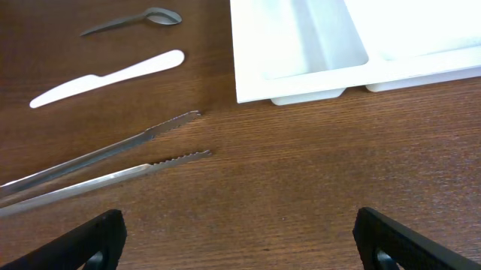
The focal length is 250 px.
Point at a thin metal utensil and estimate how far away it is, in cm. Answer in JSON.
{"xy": [144, 169], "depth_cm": 20.2}
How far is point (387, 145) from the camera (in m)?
0.18
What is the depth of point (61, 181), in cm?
21.2
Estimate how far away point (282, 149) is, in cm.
19.2
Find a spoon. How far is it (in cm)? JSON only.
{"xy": [162, 16], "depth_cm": 28.9}
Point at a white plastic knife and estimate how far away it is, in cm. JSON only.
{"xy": [166, 61], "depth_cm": 25.6}
